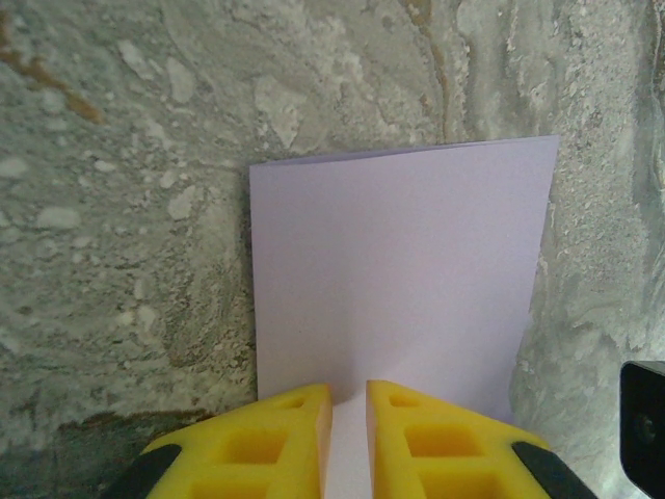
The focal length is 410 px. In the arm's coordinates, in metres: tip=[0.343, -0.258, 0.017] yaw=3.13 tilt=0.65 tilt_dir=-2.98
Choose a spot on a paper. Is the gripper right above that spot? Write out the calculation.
Paper: at (396, 257)
Going straight down, the gripper lands at: (339, 399)
Gap right in the picture ≈ 0.016 m
Gap up in the picture ≈ 0.032 m
Picture right, in the arm's axes = (cos(yaw), sin(yaw)) = (cos(3.13), sin(3.13)) = (-1.000, 0.012)
Picture up, in the arm's axes = (-sin(yaw), cos(yaw)) = (-0.012, -1.000)
Move = gap right × picture right + gap up × picture up = 0.016 × (-1.000, 0.012) + 0.032 × (-0.012, -1.000) = (-0.016, -0.032) m
Target = tip + move = (0.343, -0.258) + (-0.016, -0.032) = (0.327, -0.290) m
Distance to move = √((-0.016)² + (-0.032)²) = 0.036 m
Lined up (within 0.02 m)? 0.036 ≥ 0.02, so no
